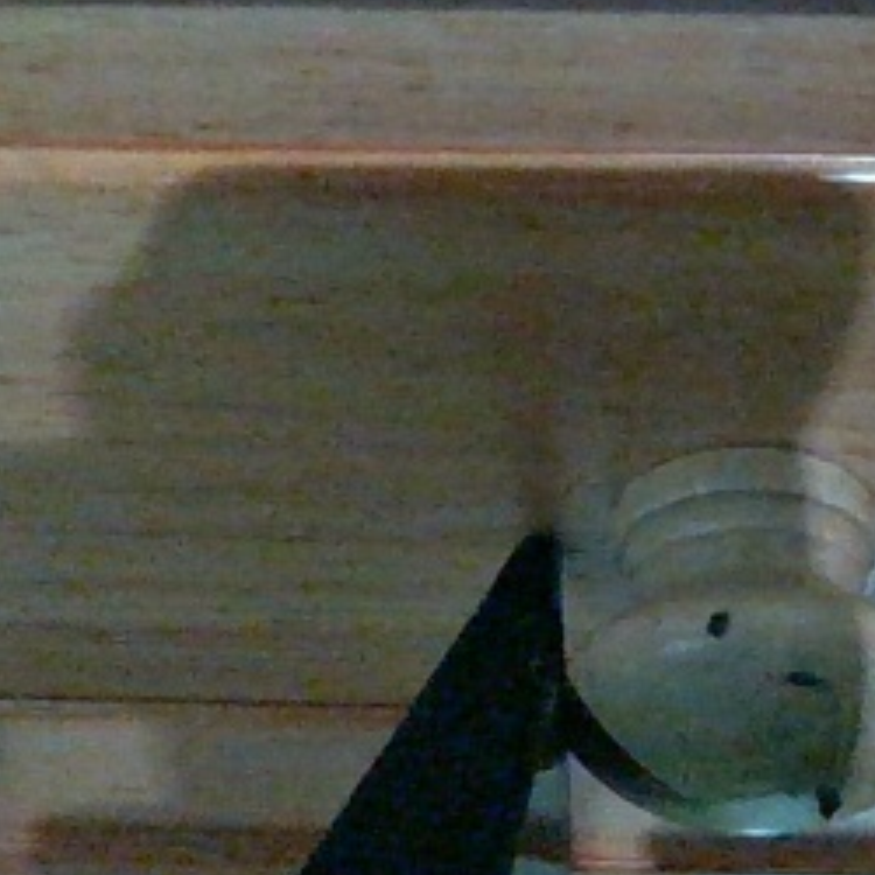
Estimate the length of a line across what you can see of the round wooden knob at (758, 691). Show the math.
Real size ≈ 2.2 cm
Endpoints: (743, 449), (767, 827)
Size in the image = √((767 - 743)² + (827 - 449)²) = 379 px
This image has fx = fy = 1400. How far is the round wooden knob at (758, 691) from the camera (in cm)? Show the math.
Depth = focal length · real size / size in the image = 1400 · 2.2 / 379 = 8.1 cm
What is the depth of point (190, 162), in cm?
7.0
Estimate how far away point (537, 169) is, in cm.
6.9
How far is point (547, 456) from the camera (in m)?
0.09
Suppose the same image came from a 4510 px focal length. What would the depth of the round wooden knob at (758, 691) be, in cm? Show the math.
Depth = focal length · real size / size in the image = 4510 · 2.2 / 379 = 26.2 cm
